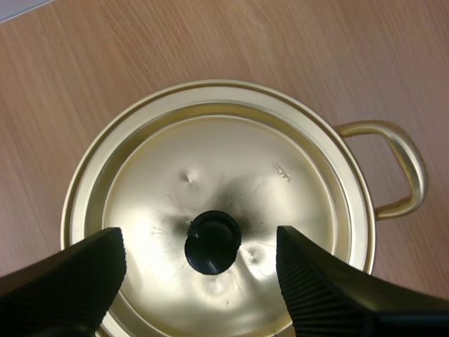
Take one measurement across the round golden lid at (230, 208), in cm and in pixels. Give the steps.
Physical size ~ 17.0 cm
Edges: (64, 208), (370, 208)
Apparent size = 370 - 64 = 306 px
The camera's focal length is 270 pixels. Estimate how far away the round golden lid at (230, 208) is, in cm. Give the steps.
Depth = focal length * physical size / apparent size = 270 * 17.0 / 306 = 15.0 cm
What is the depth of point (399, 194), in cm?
21.7
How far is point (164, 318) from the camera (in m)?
0.16
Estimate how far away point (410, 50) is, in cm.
21.4
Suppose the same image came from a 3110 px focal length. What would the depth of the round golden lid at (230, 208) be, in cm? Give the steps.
Depth = focal length * physical size / apparent size = 3110 * 17.0 / 306 = 172.8 cm
